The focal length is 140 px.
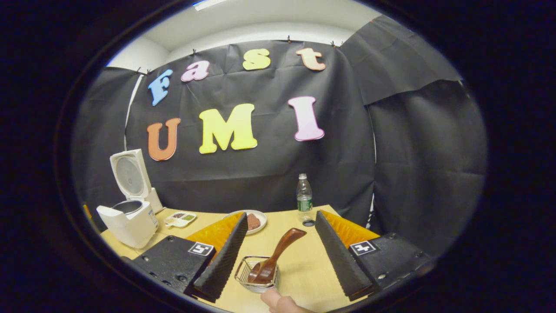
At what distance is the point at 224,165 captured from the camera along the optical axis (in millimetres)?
767

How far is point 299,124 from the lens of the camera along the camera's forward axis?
0.765 m

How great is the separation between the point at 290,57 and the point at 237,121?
697mm

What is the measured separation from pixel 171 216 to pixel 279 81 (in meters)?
1.123

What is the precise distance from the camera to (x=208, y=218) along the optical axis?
581 mm

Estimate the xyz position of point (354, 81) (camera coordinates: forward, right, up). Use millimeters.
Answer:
(735, 540, 635)

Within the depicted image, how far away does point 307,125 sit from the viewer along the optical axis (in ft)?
2.503

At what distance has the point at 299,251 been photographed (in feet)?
1.127

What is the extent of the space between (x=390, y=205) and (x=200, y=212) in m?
1.146

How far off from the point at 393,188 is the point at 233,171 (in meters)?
0.969

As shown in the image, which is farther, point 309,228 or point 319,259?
point 309,228

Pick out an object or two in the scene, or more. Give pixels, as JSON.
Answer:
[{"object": "wire chopstick holder", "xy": [250, 273]}, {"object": "water bottle", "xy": [304, 196]}, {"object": "dark wooden spoon", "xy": [273, 256]}, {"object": "white rice cooker", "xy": [127, 219]}]

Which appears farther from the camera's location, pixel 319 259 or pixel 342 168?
pixel 342 168

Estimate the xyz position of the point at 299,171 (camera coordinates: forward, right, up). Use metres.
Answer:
(0.782, 0.110, -0.077)

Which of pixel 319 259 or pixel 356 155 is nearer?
pixel 319 259

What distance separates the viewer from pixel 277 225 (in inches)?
20.87

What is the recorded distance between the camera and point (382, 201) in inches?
26.79

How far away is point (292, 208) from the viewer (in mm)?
790
